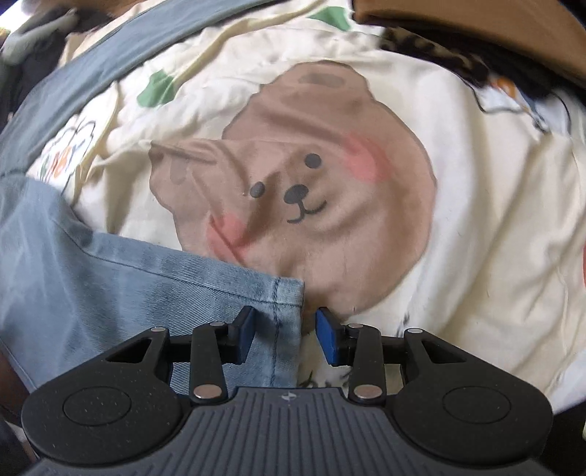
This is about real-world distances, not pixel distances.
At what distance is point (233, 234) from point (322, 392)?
0.137 m

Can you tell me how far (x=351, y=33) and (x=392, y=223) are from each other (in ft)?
0.601

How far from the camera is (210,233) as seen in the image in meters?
0.184

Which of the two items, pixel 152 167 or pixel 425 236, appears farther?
pixel 152 167

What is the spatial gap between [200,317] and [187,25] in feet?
1.227

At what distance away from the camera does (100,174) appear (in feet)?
0.665

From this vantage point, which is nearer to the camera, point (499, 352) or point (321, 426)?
point (321, 426)

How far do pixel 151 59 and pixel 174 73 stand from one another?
0.273 ft

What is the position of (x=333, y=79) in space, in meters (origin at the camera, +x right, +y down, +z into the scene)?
(0.035, -0.125, 0.174)

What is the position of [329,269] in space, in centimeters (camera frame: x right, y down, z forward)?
(2.6, 1.6, 16.1)

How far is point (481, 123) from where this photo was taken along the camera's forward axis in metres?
0.142

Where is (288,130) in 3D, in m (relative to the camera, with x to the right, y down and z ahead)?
(0.001, -0.080, 0.177)

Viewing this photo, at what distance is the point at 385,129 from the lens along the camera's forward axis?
0.160m

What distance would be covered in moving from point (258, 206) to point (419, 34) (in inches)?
7.63

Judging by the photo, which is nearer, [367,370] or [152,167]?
[367,370]

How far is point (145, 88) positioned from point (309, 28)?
201 mm

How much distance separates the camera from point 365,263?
6.10 inches

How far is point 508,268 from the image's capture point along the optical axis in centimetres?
12.7

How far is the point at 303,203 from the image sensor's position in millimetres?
169

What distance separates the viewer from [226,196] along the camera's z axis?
7.19 inches

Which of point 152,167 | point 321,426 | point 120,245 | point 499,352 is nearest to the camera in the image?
point 321,426

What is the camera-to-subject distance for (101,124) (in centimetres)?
25.3

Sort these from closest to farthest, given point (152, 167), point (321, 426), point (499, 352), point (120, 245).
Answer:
point (321, 426), point (499, 352), point (120, 245), point (152, 167)
